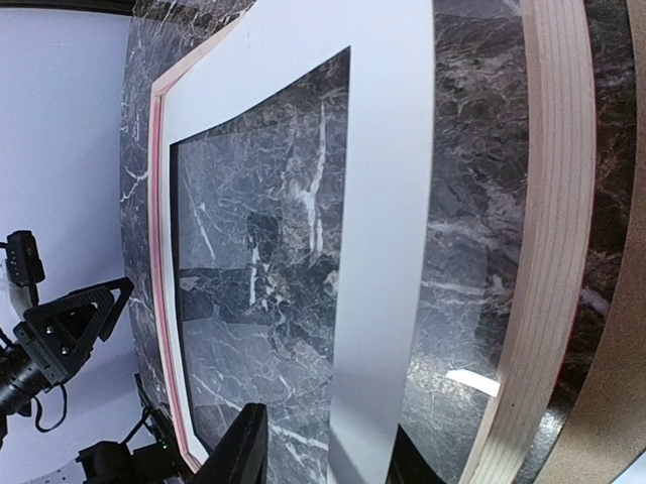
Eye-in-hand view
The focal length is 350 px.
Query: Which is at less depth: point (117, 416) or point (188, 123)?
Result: point (188, 123)
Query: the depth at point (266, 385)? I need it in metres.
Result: Point (266, 385) sits about 0.214 m away.
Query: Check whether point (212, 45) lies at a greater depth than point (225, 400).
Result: No.
